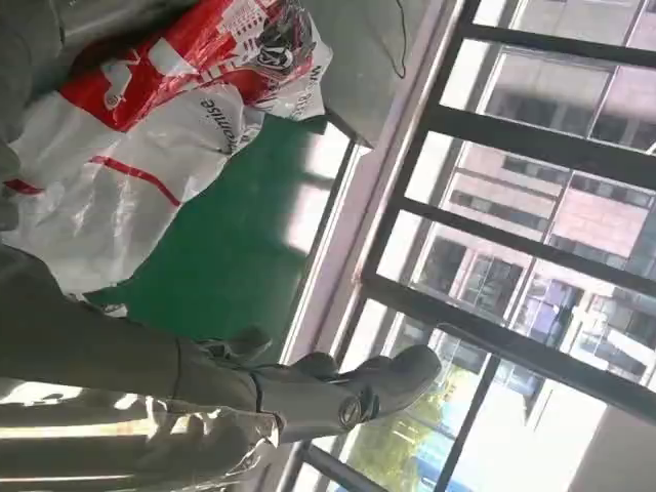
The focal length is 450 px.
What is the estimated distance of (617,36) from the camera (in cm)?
275.7

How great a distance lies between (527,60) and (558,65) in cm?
18.8

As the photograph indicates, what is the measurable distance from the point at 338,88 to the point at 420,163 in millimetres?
2545

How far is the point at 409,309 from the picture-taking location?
9.483 feet

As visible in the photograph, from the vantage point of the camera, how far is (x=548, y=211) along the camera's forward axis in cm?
273.3

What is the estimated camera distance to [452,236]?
9.508 ft

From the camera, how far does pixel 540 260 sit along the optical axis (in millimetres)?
2680

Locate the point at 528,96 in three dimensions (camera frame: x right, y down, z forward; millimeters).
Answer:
(1291, -963, 2865)

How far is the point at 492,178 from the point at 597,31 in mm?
1120

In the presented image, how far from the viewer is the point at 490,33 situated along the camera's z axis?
9.775 feet

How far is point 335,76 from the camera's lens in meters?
0.575

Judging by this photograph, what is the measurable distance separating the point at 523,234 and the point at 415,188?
744 millimetres

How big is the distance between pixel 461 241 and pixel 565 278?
0.633 meters

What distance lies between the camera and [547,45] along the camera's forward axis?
286.8 centimetres

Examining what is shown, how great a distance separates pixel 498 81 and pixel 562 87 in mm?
386

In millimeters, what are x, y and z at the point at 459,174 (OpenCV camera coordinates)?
(872, -473, 2951)

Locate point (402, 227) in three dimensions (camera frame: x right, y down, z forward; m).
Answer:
(0.502, -0.129, 3.019)

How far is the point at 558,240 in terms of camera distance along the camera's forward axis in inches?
105.10
